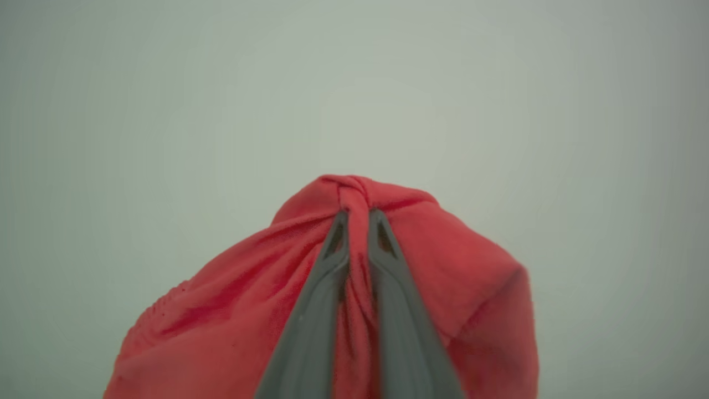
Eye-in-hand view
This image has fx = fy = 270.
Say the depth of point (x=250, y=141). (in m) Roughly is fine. 0.45
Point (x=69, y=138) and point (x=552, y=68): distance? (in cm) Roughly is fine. 84
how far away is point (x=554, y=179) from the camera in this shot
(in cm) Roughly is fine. 42
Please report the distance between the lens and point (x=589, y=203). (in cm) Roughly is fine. 43
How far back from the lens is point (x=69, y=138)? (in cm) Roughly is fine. 46
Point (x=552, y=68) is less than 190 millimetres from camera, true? No.
